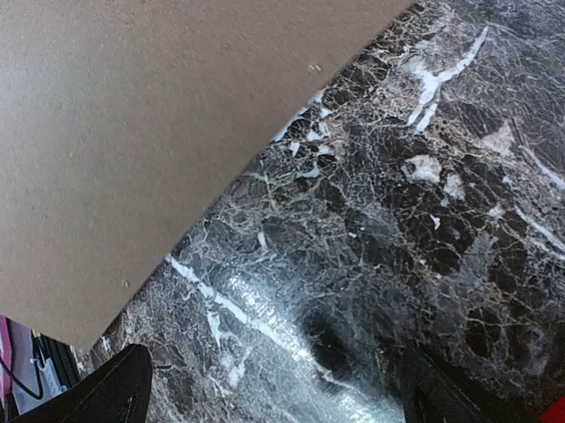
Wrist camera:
### What's the depth of point (461, 257) in this frame, in millimetres?
around 100mm

### Looking at this photo, what's the depth of point (470, 311), in millimetres?
around 94mm

### Report the point-to-point distance between point (521, 306) and point (306, 100). Use millimetres.
around 136mm

### What's the distance to point (306, 100) from the camera position, in millimetres?
around 147mm

### Which is further into the scene, point (249, 408) or point (521, 306)?
point (249, 408)

